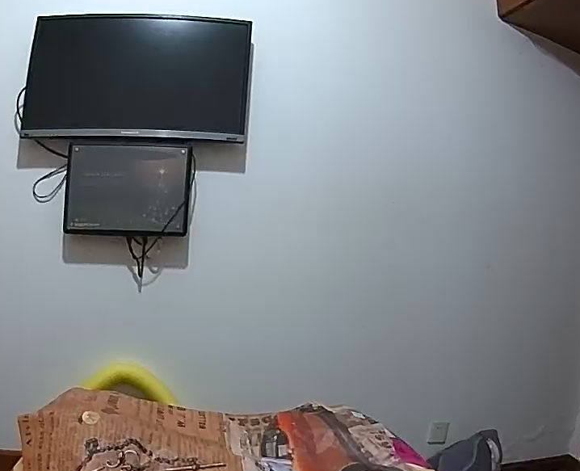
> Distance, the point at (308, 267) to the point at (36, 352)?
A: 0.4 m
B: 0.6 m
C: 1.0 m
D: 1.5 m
C
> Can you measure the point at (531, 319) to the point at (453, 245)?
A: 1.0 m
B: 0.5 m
B
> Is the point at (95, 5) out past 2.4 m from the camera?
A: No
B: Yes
A
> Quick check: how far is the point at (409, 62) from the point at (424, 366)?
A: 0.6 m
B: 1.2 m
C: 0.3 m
B
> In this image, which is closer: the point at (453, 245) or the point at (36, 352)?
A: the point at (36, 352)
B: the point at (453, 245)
A
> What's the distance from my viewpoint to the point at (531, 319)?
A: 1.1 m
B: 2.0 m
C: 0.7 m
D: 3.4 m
B
